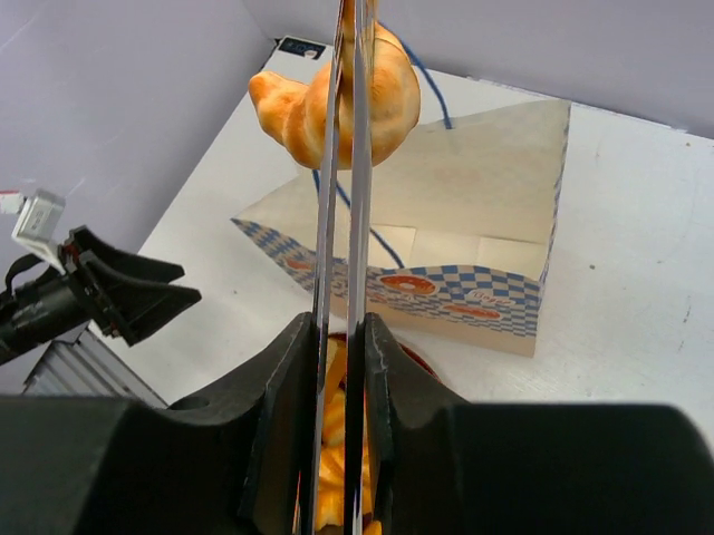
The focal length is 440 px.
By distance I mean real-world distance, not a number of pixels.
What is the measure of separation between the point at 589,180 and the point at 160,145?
2.445 ft

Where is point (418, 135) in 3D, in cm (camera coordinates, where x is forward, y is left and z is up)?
(39.9, -5.6, 12.7)

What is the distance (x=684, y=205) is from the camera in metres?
0.537

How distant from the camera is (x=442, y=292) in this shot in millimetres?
366

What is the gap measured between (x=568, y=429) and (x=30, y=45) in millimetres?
830

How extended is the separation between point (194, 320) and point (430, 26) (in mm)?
605

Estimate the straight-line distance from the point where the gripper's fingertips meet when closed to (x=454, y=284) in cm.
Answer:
21.5

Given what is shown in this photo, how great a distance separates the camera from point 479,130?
38.2cm

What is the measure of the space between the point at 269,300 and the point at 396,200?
274 mm

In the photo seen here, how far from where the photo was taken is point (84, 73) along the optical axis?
682 mm

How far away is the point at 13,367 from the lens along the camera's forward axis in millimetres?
799

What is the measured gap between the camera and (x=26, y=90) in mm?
633

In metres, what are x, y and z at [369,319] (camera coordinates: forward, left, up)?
(0.135, -0.004, -0.014)

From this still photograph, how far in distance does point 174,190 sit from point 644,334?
85.0 cm

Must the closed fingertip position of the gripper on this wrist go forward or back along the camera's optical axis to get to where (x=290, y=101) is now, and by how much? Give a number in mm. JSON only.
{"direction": "forward", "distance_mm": 77}

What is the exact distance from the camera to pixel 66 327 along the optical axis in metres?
0.434

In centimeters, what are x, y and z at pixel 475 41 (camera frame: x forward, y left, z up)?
(64.2, -17.6, 34.5)

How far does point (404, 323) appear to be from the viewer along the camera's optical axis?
0.576m

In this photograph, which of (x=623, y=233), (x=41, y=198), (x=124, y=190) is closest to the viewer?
(x=41, y=198)

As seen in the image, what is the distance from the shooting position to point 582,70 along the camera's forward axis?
1.914 ft

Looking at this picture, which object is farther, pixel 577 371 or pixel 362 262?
pixel 577 371

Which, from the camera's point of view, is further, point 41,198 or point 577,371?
point 577,371

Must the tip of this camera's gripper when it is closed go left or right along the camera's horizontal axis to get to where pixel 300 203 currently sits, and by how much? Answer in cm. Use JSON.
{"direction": "left", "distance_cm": 4.5}

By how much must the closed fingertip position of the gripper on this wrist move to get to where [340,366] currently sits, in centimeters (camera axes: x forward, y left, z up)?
(42.8, 1.6, -10.5)

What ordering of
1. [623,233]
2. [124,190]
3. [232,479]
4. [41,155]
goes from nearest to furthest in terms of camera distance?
[232,479]
[623,233]
[41,155]
[124,190]

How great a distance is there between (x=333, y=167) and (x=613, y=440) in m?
0.122

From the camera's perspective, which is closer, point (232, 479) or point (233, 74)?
point (232, 479)
